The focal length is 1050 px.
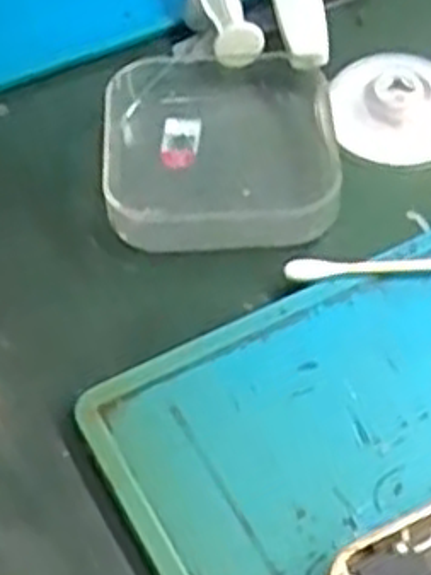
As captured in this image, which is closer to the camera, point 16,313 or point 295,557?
point 295,557

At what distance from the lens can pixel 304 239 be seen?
0.27 metres

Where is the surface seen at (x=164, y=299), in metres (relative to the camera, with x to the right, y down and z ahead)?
(-0.013, 0.003, 0.264)

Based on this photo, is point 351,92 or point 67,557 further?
point 351,92

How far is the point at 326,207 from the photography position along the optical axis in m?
0.27

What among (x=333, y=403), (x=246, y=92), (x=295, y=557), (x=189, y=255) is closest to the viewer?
(x=295, y=557)

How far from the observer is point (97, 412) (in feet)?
0.80

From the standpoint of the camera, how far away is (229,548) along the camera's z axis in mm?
222

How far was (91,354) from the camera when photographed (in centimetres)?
25.4

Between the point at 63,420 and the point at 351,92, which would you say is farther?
the point at 351,92

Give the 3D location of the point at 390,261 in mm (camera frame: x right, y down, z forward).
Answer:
(45, -7, 269)

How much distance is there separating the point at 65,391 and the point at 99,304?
2.6 cm

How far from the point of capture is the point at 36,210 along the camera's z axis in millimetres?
283

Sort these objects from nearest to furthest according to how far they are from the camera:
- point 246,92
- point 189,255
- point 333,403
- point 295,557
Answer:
point 295,557 < point 333,403 < point 189,255 < point 246,92

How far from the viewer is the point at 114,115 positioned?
294mm

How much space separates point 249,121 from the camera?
0.30 m

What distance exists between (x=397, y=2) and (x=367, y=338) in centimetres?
13.1

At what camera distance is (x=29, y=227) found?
281 millimetres

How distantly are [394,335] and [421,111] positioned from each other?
76 mm

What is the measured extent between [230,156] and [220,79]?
2.8cm

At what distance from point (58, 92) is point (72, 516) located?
13.6 cm

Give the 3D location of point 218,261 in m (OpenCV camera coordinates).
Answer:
(0.001, -0.007, 0.270)

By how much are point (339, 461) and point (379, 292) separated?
0.162 feet
